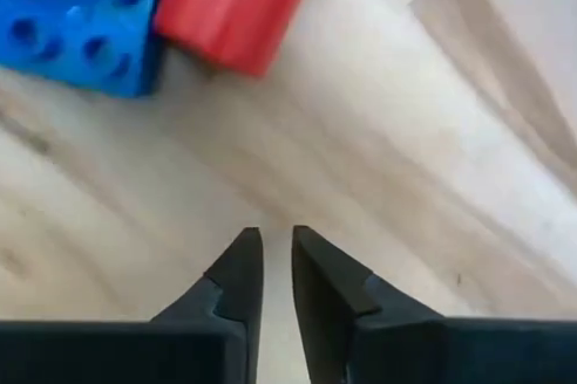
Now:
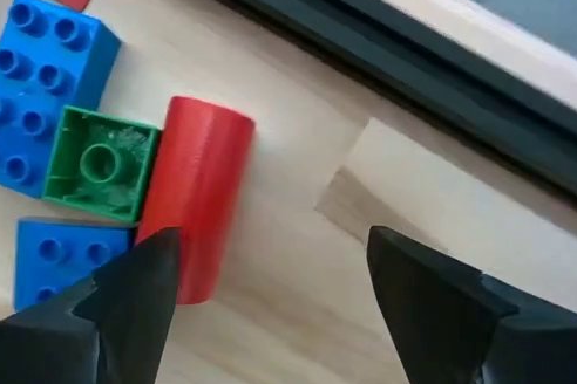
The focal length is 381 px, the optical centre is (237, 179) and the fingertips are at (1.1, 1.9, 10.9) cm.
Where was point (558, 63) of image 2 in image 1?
out of view
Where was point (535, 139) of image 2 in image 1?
out of view
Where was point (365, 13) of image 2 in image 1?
out of view
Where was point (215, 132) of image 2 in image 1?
out of view
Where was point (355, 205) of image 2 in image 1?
[461, 11]
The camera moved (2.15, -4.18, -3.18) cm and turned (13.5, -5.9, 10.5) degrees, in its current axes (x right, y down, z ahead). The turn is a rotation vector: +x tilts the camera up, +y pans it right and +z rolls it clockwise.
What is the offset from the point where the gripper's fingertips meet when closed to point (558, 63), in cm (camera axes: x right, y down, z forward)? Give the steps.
Same point in image 1: out of view, so can't triangulate
Depth ~ 12.2 cm
Right of the camera = (x - centre x) * depth / focal length = (558 - 237) * 12.2 / 381 = 10.3 cm
Down from the camera = (y - centre y) * depth / focal length = (63 - 179) * 12.2 / 381 = -3.7 cm
Offset = (right, down, depth) - fingertips = (10.3, -3.7, 12.2) - (1.1, 1.9, 10.9) = (9.2, -5.6, 1.3) cm
Would the fingertips close on that exact spot? no
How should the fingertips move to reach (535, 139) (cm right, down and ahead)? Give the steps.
Same point in image 1: out of view, so can't triangulate
Depth ~ 11.7 cm
Right of the camera ~ 9.3 cm
Down from the camera ~ -1.2 cm
Offset = (right, down, depth) - fingertips = (9.3, -1.2, 11.7) - (1.1, 1.9, 10.9) = (8.2, -3.1, 0.8) cm
Would the fingertips close on that exact spot? no
